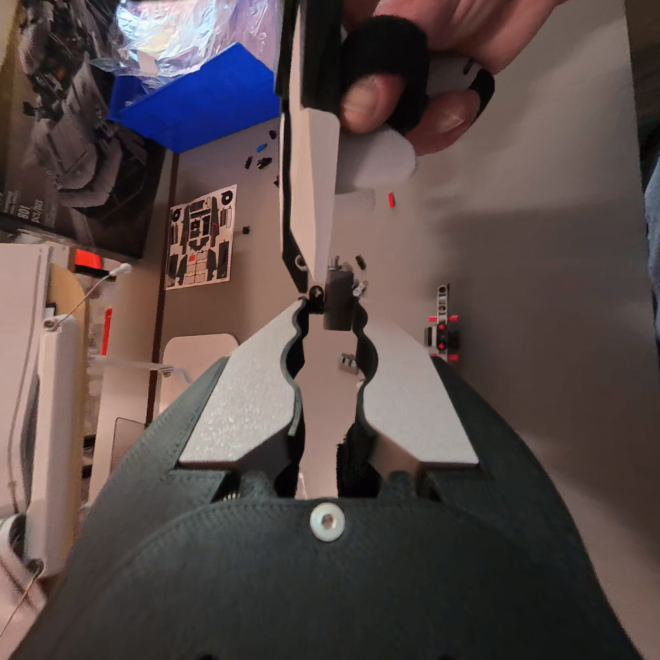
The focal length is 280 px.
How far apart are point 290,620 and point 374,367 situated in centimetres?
6.3

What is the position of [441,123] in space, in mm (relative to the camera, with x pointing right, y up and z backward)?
(58, 107, -144)

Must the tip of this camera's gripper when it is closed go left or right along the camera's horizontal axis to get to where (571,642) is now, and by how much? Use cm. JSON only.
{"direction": "right", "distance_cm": 3.2}

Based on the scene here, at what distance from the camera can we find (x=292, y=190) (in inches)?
4.78

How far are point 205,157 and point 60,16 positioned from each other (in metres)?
0.229

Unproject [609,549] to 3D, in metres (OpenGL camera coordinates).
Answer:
(0.190, -0.150, -0.188)

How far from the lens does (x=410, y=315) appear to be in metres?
0.272

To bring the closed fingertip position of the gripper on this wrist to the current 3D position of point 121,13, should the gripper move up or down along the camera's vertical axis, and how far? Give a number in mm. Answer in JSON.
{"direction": "up", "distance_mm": 430}

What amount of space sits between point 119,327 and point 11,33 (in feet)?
1.358

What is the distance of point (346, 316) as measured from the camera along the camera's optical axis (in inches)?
5.86

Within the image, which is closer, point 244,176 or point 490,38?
point 490,38

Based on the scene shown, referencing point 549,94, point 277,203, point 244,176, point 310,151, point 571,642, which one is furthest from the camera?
point 244,176

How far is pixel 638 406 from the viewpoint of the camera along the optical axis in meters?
0.190

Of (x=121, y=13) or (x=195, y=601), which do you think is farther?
(x=121, y=13)

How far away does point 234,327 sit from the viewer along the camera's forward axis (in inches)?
15.20

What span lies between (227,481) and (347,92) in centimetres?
13.6

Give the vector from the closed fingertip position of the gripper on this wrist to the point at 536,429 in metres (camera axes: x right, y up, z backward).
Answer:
(0.160, -0.093, -0.063)

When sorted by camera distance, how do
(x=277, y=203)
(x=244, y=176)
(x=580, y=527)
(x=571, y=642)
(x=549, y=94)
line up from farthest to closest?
(x=244, y=176) > (x=277, y=203) > (x=549, y=94) > (x=580, y=527) > (x=571, y=642)

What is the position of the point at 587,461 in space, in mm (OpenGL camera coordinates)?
(185, -95, -199)

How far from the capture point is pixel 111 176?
46.2 cm

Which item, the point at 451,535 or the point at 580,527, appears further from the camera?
the point at 580,527

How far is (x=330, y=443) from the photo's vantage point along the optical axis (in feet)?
0.975

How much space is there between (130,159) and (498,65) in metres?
0.574

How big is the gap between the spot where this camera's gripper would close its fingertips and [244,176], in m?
0.358

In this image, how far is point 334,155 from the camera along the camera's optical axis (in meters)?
0.109

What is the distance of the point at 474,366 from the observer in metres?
0.241

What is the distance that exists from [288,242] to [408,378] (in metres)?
0.107
